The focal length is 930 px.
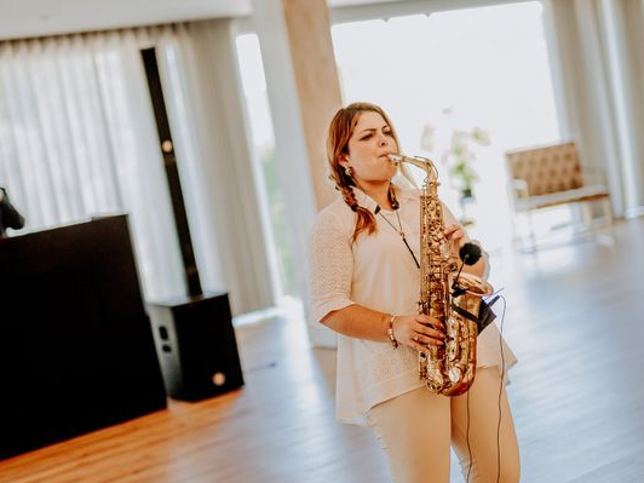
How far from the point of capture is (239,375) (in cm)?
581

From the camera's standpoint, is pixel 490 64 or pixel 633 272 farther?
pixel 490 64

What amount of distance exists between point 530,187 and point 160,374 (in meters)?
5.32

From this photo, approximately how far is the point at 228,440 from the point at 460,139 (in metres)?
5.76

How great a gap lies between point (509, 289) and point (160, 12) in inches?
139

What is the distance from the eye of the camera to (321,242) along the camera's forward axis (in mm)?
2293

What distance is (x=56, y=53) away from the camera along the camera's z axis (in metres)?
7.55

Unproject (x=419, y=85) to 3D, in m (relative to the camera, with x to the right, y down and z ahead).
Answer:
(1.04, -1.67, 9.95)

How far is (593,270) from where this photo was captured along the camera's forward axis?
768cm

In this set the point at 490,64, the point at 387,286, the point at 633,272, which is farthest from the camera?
the point at 490,64

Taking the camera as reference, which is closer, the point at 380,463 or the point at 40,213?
the point at 380,463

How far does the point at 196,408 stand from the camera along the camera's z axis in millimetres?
5477

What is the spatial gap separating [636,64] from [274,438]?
25.8 feet

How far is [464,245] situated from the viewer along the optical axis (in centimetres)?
219

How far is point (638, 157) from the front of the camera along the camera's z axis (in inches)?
424

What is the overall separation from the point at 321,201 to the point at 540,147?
4.09m

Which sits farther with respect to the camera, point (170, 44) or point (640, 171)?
point (640, 171)

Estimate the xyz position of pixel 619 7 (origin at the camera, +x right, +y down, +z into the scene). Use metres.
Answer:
(3.37, -2.65, 10.58)

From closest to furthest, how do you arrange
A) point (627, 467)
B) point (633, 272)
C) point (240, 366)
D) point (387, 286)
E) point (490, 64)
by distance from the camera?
point (387, 286)
point (627, 467)
point (240, 366)
point (633, 272)
point (490, 64)

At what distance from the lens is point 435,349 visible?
2.19m

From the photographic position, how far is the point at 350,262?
2.30 meters

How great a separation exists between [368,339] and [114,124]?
602 centimetres

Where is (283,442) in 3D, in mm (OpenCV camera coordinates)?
(-187, 984, 4547)
